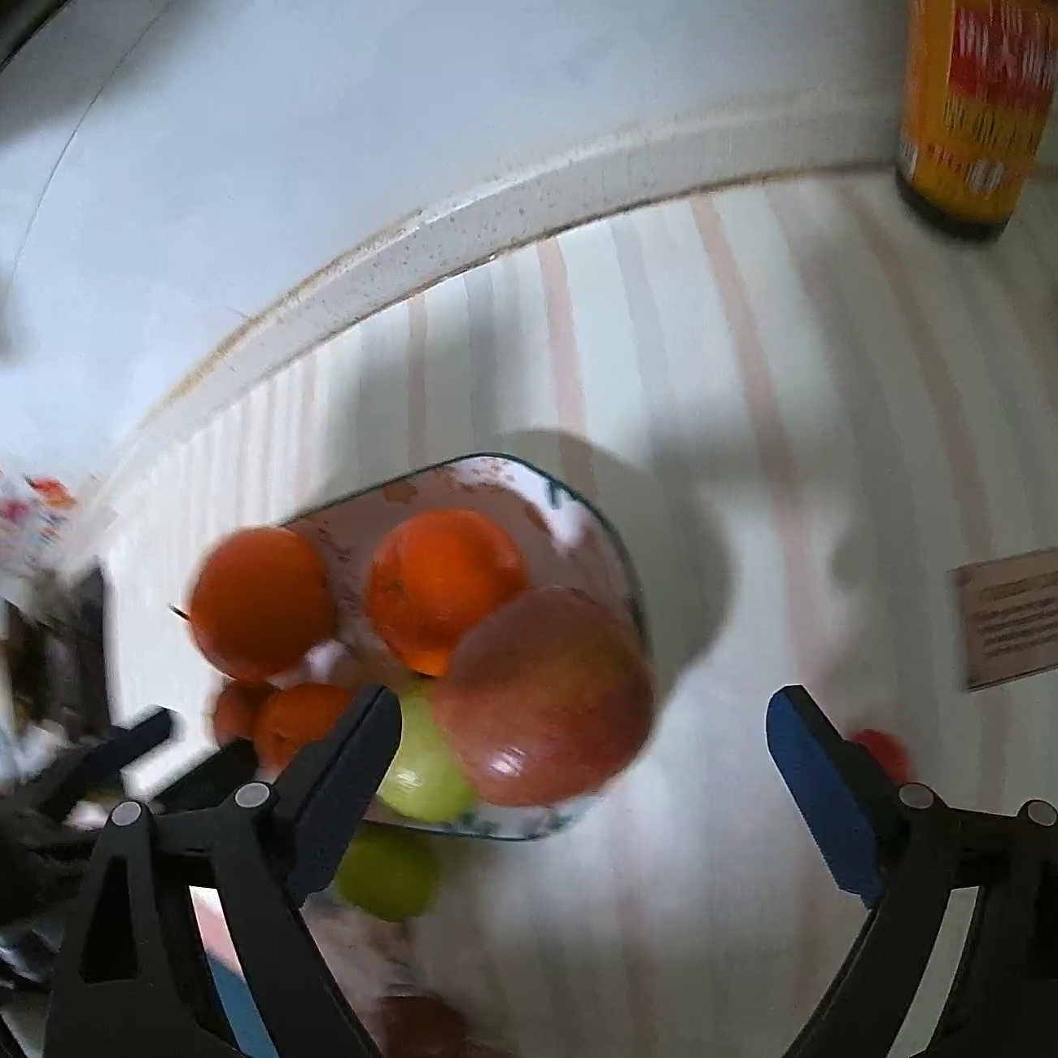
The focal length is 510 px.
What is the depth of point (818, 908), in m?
0.15
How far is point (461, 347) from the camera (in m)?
0.24
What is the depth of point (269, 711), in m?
0.19
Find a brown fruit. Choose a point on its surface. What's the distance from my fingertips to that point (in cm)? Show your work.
Where the fingertips would meet: at (585, 692), depth ≈ 12.9 cm
Brown fruit: at (542, 703), depth ≈ 11.9 cm
Forward = object depth - fingertip depth = 11.9 - 12.9 = -1.0 cm
Right of the fingertips ≈ -1.1 cm
Down from the fingertips ≈ 0.0 cm
Distance = √(forward² + right² + down²) = √((-1.0)² + (-1.1)² + 0.0²) = 1.5 cm
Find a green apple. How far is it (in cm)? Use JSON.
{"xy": [424, 784], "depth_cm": 15.5}
